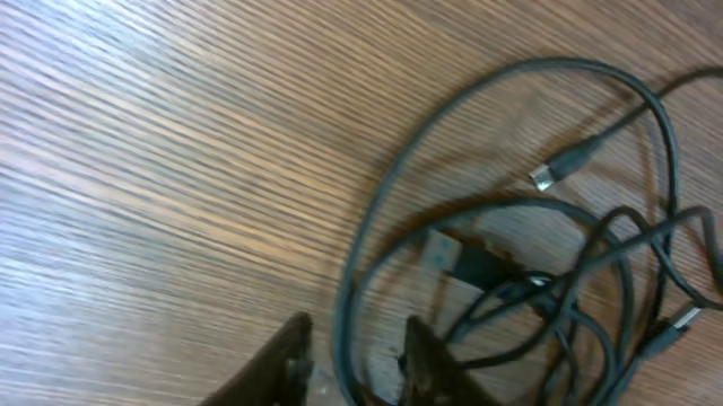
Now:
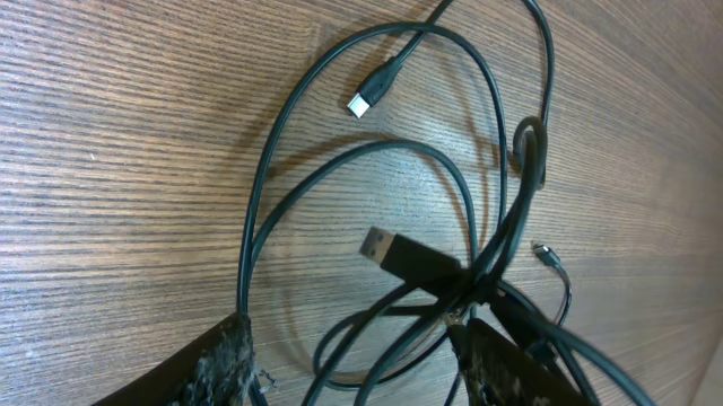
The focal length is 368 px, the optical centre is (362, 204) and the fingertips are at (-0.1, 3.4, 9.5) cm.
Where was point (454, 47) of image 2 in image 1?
[657, 137]
